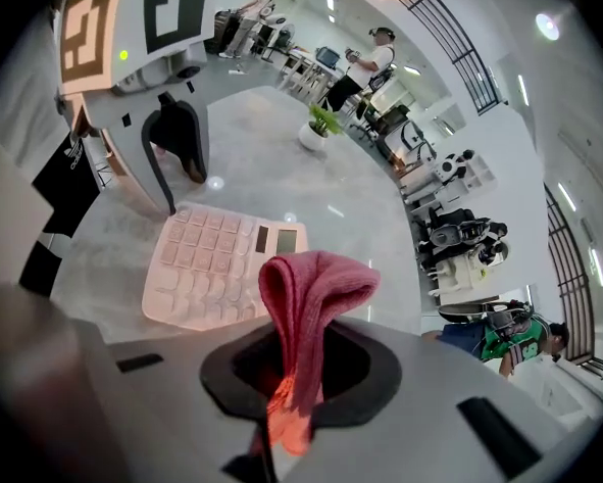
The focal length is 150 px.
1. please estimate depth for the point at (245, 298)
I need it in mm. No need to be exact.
132
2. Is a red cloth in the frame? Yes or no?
Yes
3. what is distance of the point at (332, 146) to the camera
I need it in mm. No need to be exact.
367
